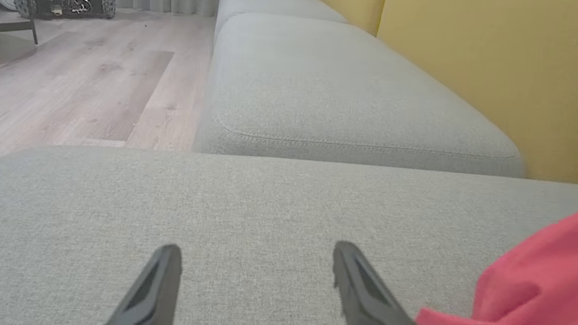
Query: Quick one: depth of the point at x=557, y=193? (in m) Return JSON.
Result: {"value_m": 0.467}
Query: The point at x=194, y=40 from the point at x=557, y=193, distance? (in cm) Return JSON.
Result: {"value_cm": 250.3}
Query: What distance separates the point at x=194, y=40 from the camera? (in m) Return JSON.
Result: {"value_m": 2.635}
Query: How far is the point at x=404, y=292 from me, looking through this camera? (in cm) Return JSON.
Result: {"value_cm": 27.0}
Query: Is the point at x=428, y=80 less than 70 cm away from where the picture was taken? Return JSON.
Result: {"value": false}
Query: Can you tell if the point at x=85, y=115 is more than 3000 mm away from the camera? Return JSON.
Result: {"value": false}
